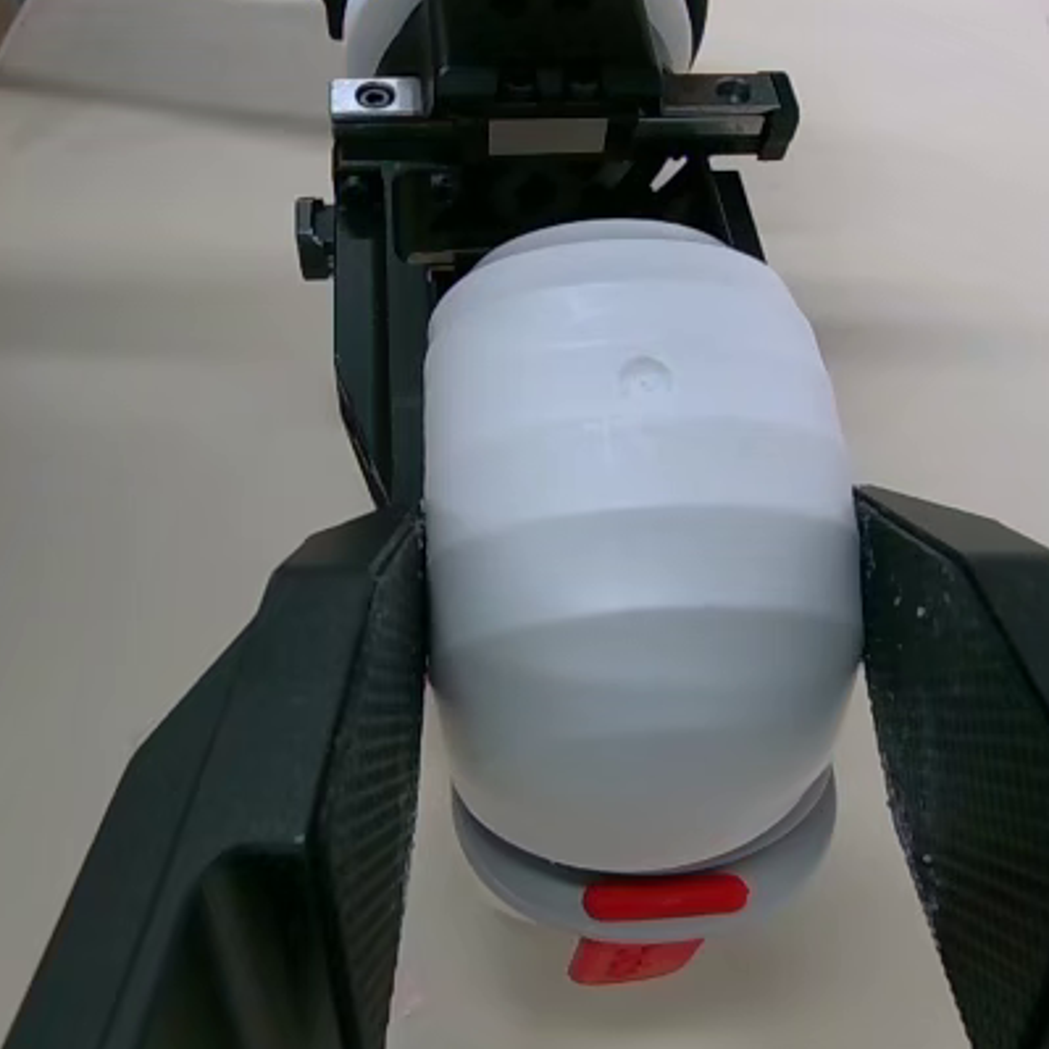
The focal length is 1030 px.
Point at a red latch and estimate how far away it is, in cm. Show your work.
Position in the image: (648, 900)
Opposite edges: (584, 904), (747, 892)
Size in the image = √((747 − 584)² + (904 − 892)²) = 163 px
Actual size ≈ 1.5 cm
Distance = focal length × actual size / size in the image = 1030 × 1.5 / 163 = 9.5 cm
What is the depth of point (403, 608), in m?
0.085
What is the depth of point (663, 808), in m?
0.088
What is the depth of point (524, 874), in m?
0.097
